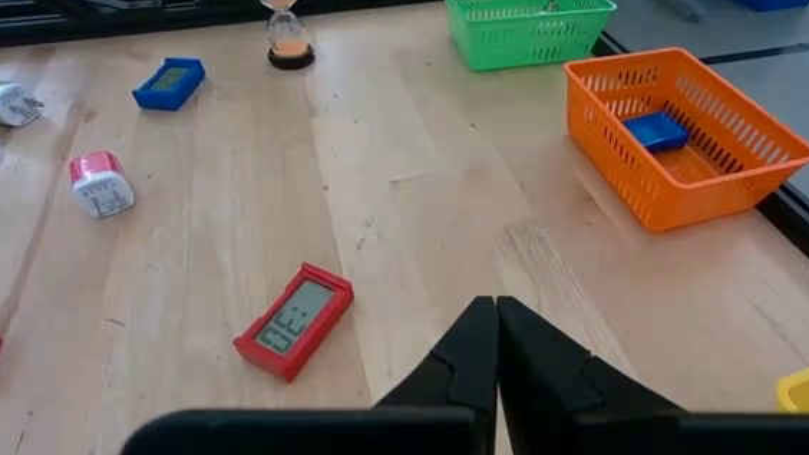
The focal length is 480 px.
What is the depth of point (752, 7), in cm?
234.9
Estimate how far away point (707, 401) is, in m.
0.246
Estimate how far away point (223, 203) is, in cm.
33.4
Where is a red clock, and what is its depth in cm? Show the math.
Position in the image: (290, 320)
Edges: (258, 367), (331, 273)
Span in the image = sqrt((331 - 258)^2 + (367 - 273)^2) = 119 px
Real span ≈ 6.3 cm
Depth = focal length * real span / span in the image = 480 * 6.3 / 119 = 25.4 cm
